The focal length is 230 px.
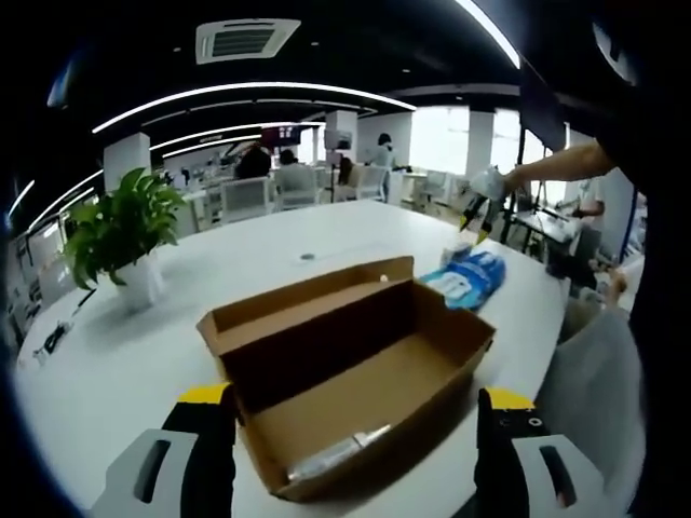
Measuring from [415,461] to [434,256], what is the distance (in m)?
0.558

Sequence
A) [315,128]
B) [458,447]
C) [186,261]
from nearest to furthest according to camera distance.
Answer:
1. [458,447]
2. [186,261]
3. [315,128]

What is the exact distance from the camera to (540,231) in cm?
70.5

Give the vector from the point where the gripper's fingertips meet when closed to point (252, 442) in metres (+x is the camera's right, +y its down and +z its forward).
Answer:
(-0.084, 0.081, 0.014)

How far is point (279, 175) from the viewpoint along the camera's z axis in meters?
2.335

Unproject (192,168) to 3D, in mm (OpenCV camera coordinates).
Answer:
(-4635, -3198, 4561)

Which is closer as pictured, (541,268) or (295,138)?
(541,268)

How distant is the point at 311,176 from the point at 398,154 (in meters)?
3.565

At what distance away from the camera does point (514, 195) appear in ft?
2.891

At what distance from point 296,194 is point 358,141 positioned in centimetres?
451.6

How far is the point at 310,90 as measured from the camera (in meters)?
3.549

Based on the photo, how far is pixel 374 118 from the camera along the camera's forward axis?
5064mm

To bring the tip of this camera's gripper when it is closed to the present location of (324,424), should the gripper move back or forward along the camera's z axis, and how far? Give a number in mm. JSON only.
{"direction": "forward", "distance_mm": 103}

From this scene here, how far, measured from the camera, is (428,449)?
199 millimetres

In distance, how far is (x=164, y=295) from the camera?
17.10 inches

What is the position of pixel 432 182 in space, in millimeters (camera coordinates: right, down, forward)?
(1491, -1987, 4069)

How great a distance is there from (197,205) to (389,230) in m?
3.475

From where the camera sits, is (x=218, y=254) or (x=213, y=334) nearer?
(x=213, y=334)

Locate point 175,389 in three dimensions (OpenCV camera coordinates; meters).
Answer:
(-0.274, 0.160, 0.233)

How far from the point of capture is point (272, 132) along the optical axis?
8.357 ft

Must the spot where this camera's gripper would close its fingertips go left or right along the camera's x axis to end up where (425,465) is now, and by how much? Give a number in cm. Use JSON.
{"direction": "right", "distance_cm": 7.7}

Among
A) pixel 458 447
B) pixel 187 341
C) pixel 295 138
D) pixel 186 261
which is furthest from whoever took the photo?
pixel 295 138

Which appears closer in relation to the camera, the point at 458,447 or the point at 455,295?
the point at 458,447

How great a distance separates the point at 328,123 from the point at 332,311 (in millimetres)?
6348

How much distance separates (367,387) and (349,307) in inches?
4.33

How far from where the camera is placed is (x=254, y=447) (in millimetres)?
136

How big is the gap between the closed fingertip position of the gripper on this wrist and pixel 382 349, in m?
0.224
